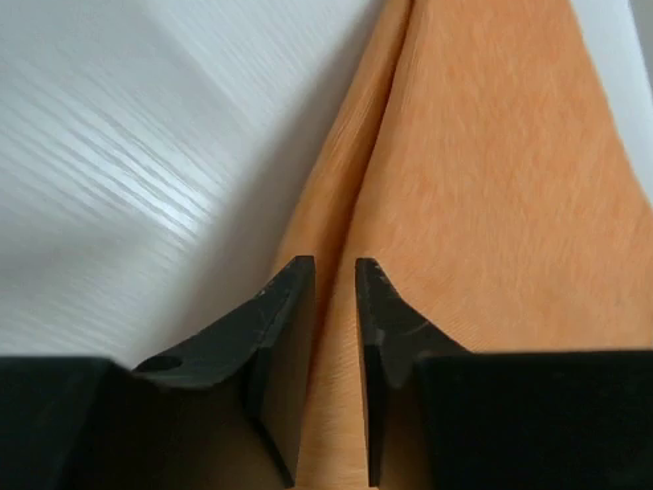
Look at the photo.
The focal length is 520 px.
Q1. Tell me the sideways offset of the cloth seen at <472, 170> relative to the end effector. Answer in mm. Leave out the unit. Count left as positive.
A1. -68

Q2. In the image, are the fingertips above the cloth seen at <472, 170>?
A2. no

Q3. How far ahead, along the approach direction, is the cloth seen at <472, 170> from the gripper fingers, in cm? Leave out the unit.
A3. 11.9

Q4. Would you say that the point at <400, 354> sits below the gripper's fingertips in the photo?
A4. yes

